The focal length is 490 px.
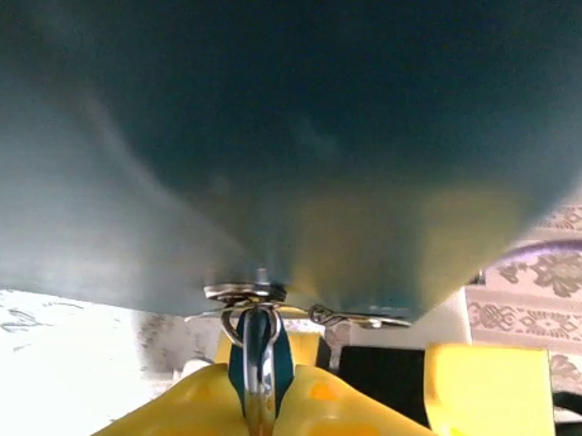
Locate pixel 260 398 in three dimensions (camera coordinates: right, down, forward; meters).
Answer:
(-0.005, 0.029, 0.078)

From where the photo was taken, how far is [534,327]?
65.7cm

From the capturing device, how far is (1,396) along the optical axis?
0.108 meters

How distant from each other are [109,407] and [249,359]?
0.094 meters

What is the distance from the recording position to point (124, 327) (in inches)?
6.28

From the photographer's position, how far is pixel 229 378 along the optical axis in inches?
3.39

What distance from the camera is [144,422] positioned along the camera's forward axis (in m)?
0.070

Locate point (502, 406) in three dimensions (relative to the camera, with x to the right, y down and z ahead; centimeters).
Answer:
(4.9, 4.4, 11.8)

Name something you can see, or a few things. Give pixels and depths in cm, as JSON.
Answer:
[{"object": "padlock", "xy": [244, 373], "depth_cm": 8.4}]

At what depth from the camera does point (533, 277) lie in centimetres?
66.8

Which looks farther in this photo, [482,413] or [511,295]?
[511,295]

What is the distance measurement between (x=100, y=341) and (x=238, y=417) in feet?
0.294

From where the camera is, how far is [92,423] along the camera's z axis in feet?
0.479

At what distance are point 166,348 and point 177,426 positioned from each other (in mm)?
128

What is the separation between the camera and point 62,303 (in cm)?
12.7

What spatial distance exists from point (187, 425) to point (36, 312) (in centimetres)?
6.7
